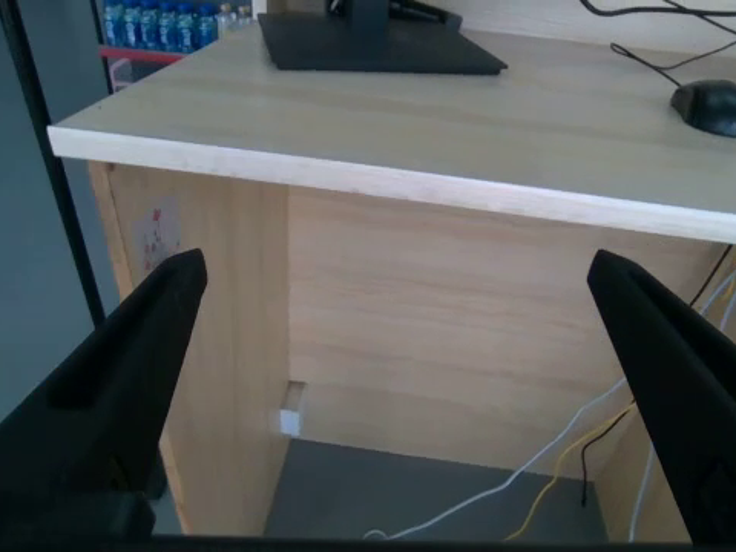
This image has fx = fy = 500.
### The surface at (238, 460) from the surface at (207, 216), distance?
Just about 0.377 meters.

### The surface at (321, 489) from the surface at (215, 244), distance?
Just about 0.722 meters.

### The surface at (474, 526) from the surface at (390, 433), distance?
Just about 0.250 meters.

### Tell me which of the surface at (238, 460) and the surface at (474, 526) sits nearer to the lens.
That's the surface at (238, 460).

